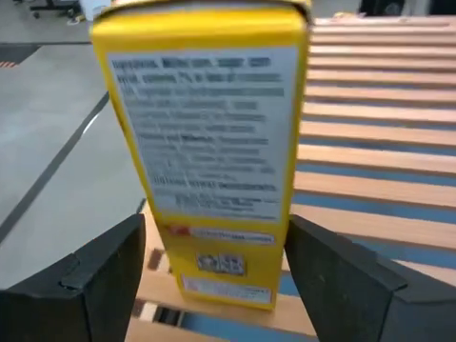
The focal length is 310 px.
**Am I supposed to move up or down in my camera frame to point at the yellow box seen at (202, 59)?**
up

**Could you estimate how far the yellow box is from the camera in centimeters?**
6.1

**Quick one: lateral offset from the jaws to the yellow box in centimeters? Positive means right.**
-0.7

